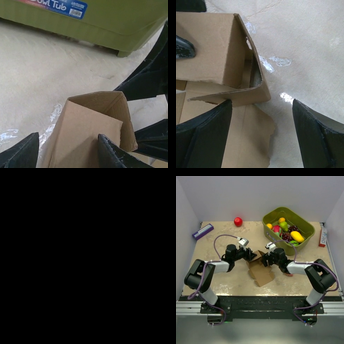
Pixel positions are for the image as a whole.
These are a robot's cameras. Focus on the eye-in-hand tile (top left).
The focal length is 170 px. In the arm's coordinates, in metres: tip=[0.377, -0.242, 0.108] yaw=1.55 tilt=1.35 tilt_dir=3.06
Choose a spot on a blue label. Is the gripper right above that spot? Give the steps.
Blue label: pixel (65, 6)
Where the gripper would land: (67, 137)
Error right in the image ~ -0.007 m
Error up in the image ~ 0.202 m
Image right, in the arm's axes = (cos(yaw), sin(yaw)) = (cos(1.55), sin(1.55)) = (0.021, 1.000)
Image up, in the arm's axes = (-sin(yaw), cos(yaw)) = (-1.000, 0.021)
Move = error right * image right + error up * image up = -0.007 * (0.021, 1.000) + 0.202 * (-1.000, 0.021) = (-0.202, -0.003) m
New position = tip + move = (0.377, -0.242) + (-0.202, -0.003) = (0.175, -0.245) m
Length of the move = sqrt((-0.202)**2 + (-0.003)**2) = 0.202 m
Lined up (within 0.02 m)? 0.202 >= 0.02, so no
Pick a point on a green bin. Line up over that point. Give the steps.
Green bin: pixel (110, 24)
Where the gripper would land: (67, 137)
Error right in the image ~ 0.069 m
Error up in the image ~ 0.202 m
Image right, in the arm's axes = (cos(yaw), sin(yaw)) = (cos(1.55), sin(1.55)) = (0.021, 1.000)
Image up, in the arm's axes = (-sin(yaw), cos(yaw)) = (-1.000, 0.021)
Move = error right * image right + error up * image up = 0.069 * (0.021, 1.000) + 0.202 * (-1.000, 0.021) = (-0.201, 0.073) m
New position = tip + move = (0.377, -0.242) + (-0.201, 0.073) = (0.176, -0.169) m
Length of the move = sqrt((-0.201)**2 + 0.073**2) = 0.214 m
Lined up already (within 0.02 m)? 0.214 >= 0.02, so no
